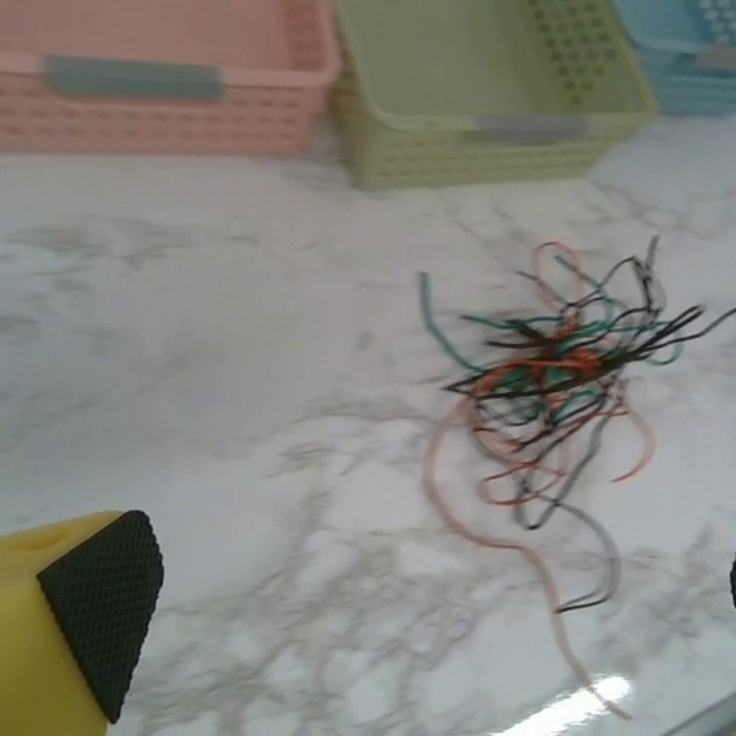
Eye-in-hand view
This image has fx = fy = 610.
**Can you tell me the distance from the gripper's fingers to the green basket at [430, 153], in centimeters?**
33.3 cm.

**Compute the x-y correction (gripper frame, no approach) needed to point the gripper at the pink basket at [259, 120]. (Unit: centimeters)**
Shift 11.5 cm left and 2.2 cm up.

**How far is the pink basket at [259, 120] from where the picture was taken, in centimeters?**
It's about 35.8 cm away.

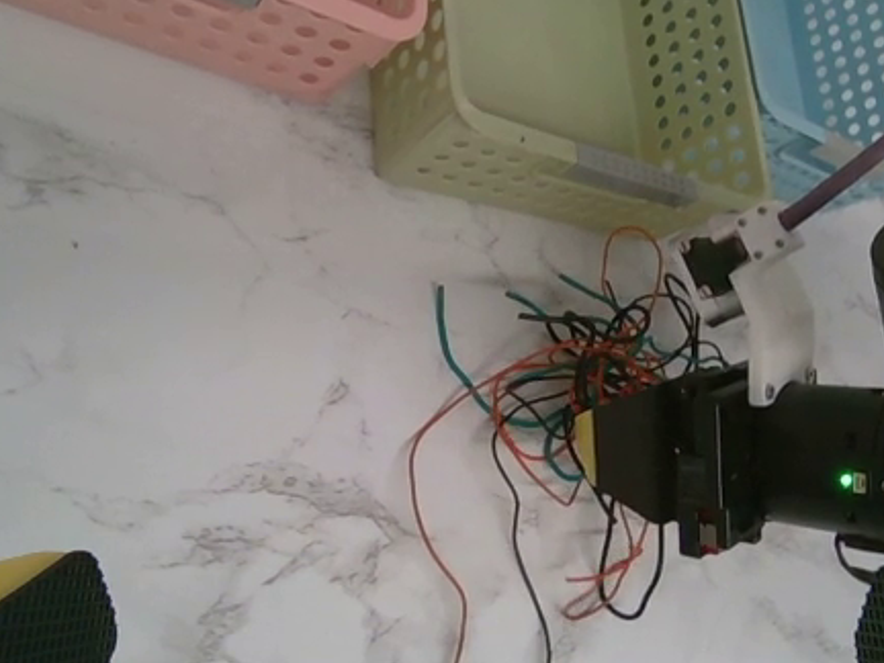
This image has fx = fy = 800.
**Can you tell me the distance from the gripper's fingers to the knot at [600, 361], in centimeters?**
33.2 cm.

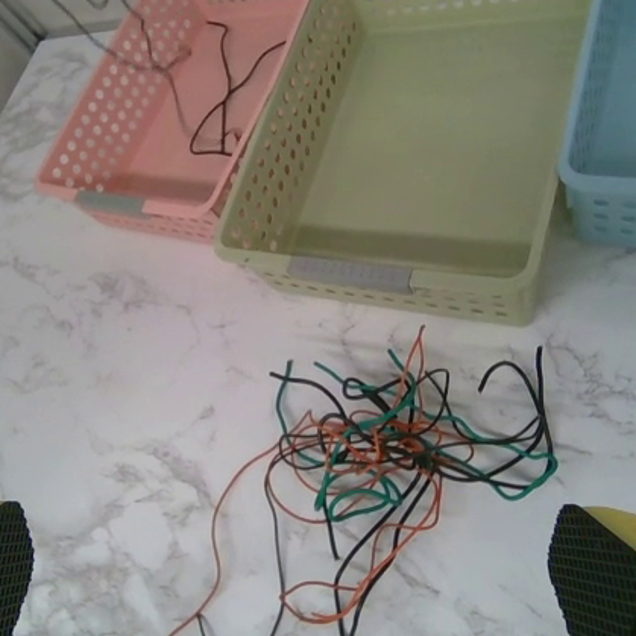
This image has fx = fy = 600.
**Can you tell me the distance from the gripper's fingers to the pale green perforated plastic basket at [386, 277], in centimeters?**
26.1 cm.

